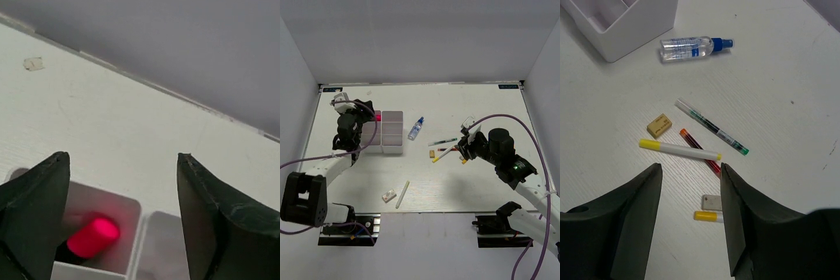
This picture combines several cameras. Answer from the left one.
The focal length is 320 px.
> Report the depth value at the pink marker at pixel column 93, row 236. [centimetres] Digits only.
24.1
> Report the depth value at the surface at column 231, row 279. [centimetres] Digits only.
6.7
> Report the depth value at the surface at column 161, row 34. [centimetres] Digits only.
49.4
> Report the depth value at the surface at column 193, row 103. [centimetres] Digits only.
60.1
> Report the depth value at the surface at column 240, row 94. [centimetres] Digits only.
58.9
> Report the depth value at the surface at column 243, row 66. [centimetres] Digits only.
53.8
